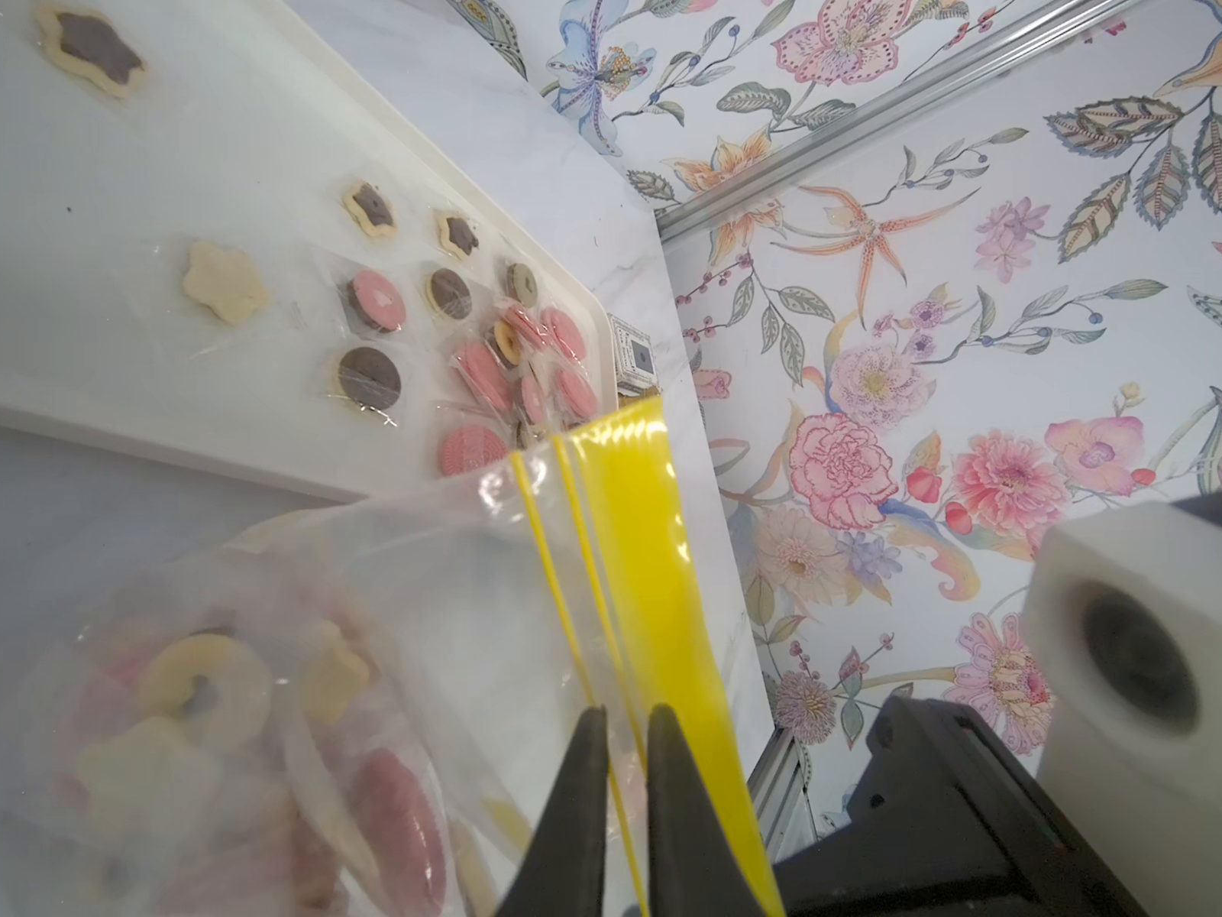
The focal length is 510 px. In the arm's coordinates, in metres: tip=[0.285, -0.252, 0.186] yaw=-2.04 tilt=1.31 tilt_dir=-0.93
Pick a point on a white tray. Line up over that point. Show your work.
White tray: pixel (55, 179)
Spot straight below the gripper: (196, 769)
Error right in the image ~ -0.109 m
Error up in the image ~ 0.158 m
Image right, in the arm's axes = (cos(yaw), sin(yaw)) = (cos(-2.04), sin(-2.04)) = (-0.452, -0.892)
Image up, in the arm's axes = (-sin(yaw), cos(yaw)) = (0.892, -0.452)
Move = error right * image right + error up * image up = -0.109 * (-0.452, -0.892) + 0.158 * (0.892, -0.452) = (0.190, 0.026) m
Goal = tip + move = (0.285, -0.252) + (0.190, 0.026) = (0.475, -0.226) m
Length of the move = sqrt(0.190**2 + 0.026**2) = 0.192 m
Lined up already (within 0.02 m)? 0.192 >= 0.02, so no
